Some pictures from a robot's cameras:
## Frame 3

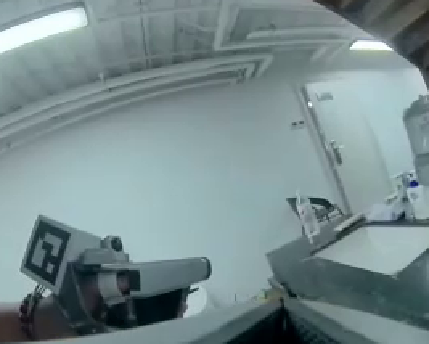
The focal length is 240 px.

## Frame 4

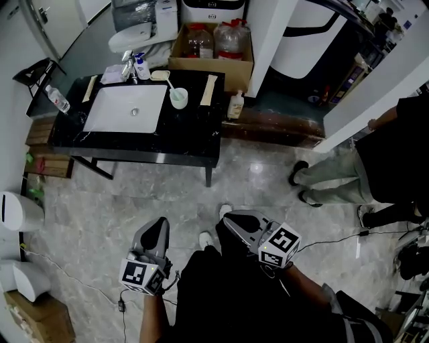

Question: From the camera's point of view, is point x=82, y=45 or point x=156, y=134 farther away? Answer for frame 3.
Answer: Point x=156, y=134

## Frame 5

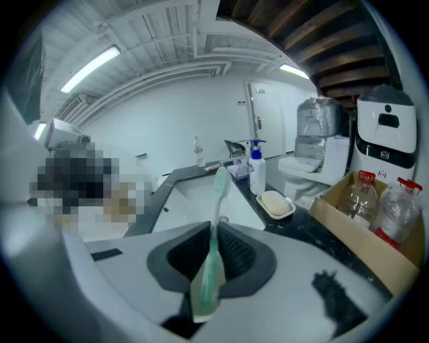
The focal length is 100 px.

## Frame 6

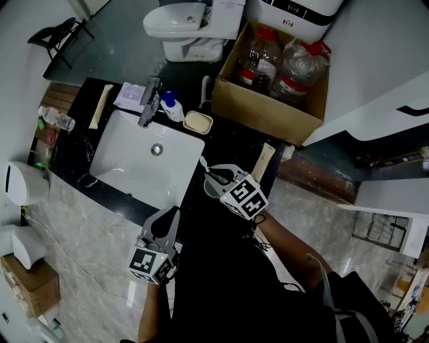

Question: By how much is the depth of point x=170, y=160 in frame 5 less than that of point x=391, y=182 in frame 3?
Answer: 76 cm

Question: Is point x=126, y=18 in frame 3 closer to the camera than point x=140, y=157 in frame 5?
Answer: Yes

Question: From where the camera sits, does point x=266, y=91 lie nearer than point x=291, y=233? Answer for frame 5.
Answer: No

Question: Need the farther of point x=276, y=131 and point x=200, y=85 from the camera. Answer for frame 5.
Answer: Point x=276, y=131

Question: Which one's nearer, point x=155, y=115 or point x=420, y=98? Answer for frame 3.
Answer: Point x=420, y=98

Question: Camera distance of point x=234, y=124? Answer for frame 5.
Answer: 225 cm

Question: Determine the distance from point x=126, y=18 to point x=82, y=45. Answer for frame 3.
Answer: 66 cm

